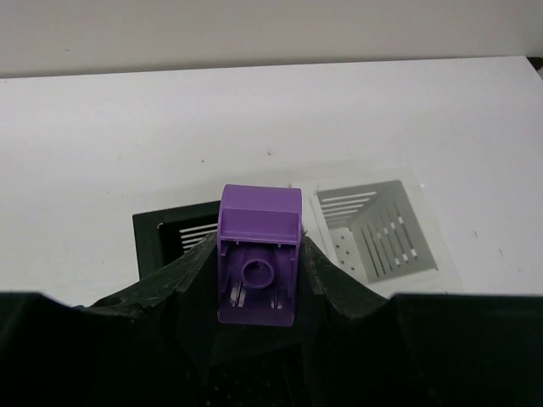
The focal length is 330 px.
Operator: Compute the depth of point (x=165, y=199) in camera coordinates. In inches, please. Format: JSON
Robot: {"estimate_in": 14.4}
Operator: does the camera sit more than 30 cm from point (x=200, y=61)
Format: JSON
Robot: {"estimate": true}
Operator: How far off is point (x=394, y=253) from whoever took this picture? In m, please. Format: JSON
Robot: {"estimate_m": 0.293}
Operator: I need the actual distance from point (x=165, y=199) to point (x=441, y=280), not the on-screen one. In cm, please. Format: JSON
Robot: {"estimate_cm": 27.7}
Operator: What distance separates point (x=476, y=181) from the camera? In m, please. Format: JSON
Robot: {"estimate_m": 0.456}
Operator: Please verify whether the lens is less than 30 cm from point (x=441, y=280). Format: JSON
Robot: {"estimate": true}
